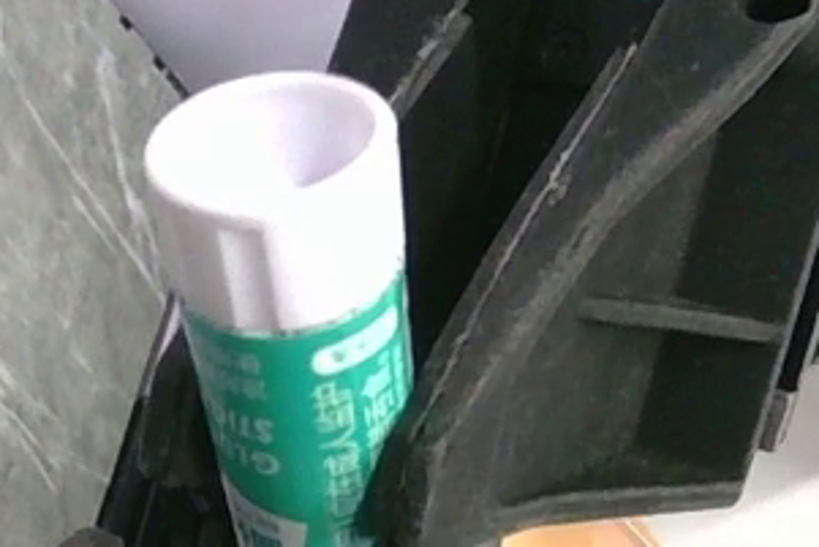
What's the range from the camera to the green label at (300, 390)? Reply in plain English.

The estimated depth of the green label at (300, 390) from the camera is 9.3 cm.

Measure the width of the small white cap at (276, 148) from the image. Reply in plain English.

The physical width of the small white cap at (276, 148) comes out to 1.9 cm.

